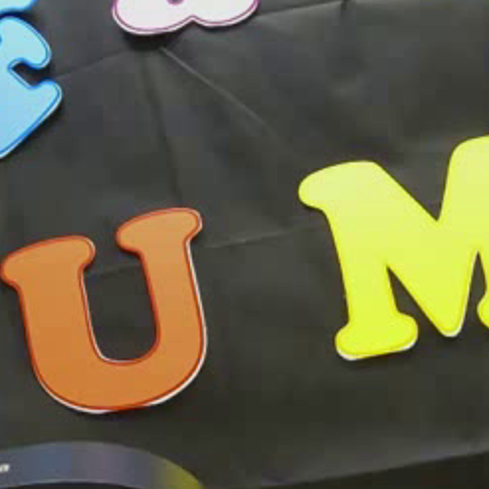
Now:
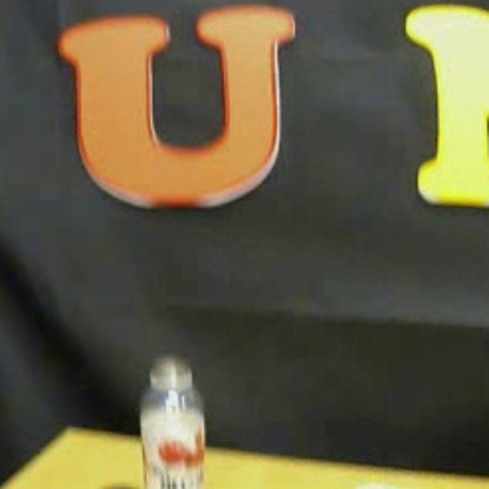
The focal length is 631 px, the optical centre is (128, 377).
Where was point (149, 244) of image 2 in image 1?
[109, 444]
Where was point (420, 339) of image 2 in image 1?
[369, 487]
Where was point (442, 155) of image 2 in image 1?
[353, 314]
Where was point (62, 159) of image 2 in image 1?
[21, 380]
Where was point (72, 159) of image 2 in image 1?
[29, 379]
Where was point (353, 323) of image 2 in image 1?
[304, 485]
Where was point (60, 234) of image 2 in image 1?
[31, 445]
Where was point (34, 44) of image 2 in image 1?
out of view
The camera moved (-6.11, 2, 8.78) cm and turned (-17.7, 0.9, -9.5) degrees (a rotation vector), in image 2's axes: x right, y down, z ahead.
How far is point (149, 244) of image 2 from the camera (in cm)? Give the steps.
Same point in image 1: (109, 444)
Lens distortion: too large to triangulate
Estimated depth ≈ 79.1 cm
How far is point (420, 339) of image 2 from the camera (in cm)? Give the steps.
Same point in image 1: (369, 487)
Lens distortion: too large to triangulate
Estimated depth ≈ 68.6 cm
